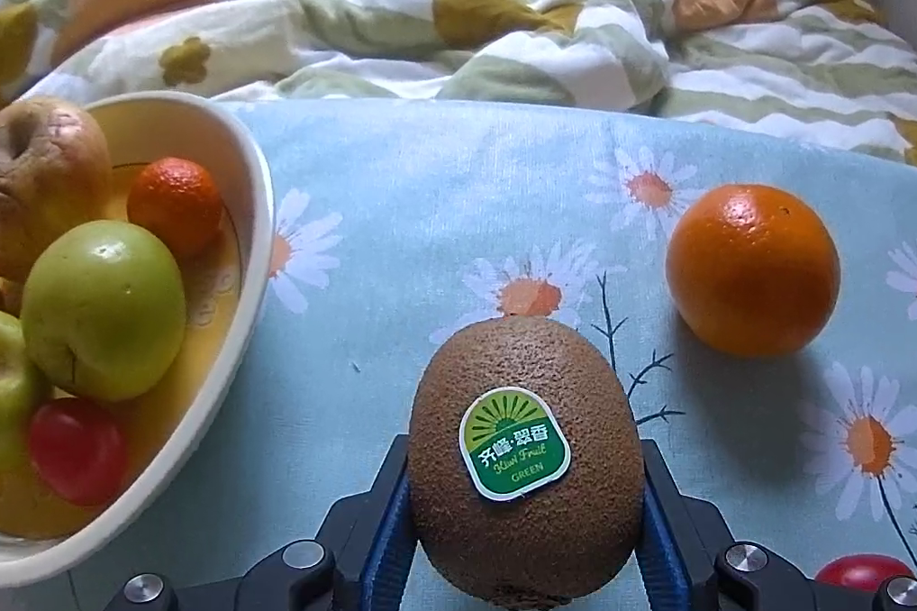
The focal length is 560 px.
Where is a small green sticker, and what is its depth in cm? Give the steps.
Location: (512, 443)
Edges: (466, 463), (555, 419)
Apparent span = √((555 − 466)² + (463 − 419)²) = 99 px
True span ≈ 1.8 cm
Distance = focal length × true span ÷ apparent span = 560 × 1.8 ÷ 99 = 10.2 cm
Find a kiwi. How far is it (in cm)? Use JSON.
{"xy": [542, 549], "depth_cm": 8.9}
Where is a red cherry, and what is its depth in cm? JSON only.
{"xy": [77, 443], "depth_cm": 11.2}
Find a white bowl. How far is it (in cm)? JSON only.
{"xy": [148, 126], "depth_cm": 18.6}
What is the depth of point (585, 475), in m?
0.094
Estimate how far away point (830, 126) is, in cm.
51.4
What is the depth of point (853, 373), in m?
0.182
